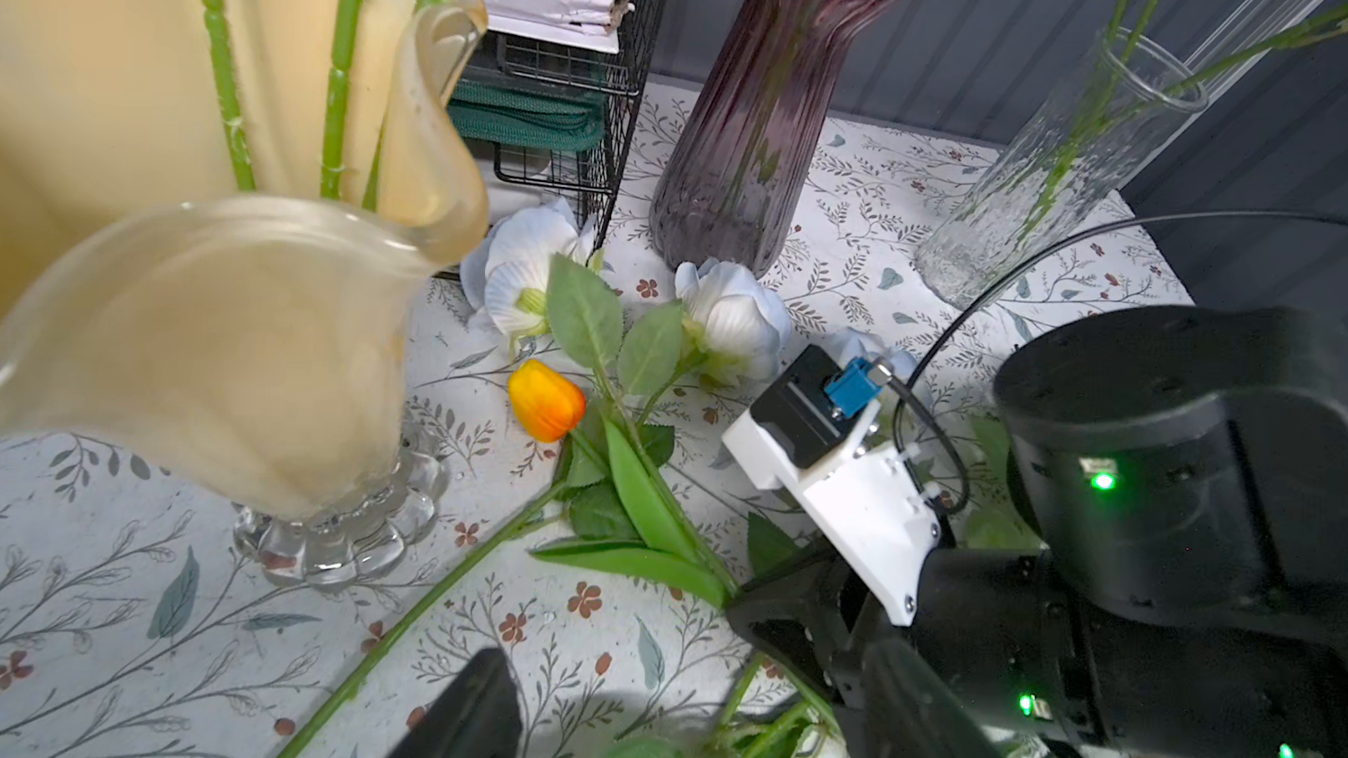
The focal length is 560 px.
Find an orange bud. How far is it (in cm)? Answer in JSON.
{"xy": [548, 401], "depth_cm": 29.7}
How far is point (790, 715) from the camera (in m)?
0.278
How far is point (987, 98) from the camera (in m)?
0.640
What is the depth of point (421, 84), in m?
0.113
